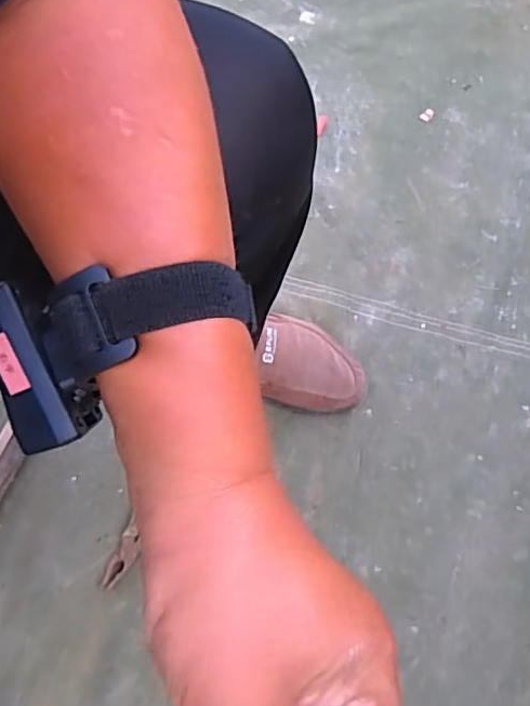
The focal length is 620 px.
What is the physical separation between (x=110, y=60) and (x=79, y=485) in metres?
0.604

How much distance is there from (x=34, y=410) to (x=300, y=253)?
1.812 feet

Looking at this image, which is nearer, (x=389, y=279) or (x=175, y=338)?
(x=175, y=338)

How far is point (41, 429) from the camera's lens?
0.265 meters

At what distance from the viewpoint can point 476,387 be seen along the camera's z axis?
720 millimetres

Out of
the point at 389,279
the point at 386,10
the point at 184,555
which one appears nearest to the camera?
the point at 184,555

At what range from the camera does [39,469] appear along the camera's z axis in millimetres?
754

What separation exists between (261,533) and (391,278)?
600 mm

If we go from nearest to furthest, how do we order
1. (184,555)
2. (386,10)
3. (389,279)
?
1. (184,555)
2. (389,279)
3. (386,10)

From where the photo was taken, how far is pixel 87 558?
708 millimetres

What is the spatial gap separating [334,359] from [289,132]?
0.413 meters

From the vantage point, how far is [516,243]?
2.487ft

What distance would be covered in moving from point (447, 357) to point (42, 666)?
1.843 ft

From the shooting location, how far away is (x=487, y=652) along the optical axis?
2.151ft

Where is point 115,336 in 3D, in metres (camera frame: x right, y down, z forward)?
(-0.051, -0.006, 0.221)

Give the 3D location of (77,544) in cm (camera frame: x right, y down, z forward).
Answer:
(-20.5, 21.0, 71.8)

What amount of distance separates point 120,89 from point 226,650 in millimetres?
187

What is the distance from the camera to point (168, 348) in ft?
0.714

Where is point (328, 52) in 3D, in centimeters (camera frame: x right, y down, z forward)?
(9.2, -43.1, 86.0)

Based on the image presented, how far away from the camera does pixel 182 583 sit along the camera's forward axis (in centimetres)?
20.3

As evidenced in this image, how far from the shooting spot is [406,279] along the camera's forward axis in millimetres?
763

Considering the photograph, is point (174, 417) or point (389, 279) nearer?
point (174, 417)

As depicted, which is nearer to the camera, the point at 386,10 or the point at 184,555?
the point at 184,555
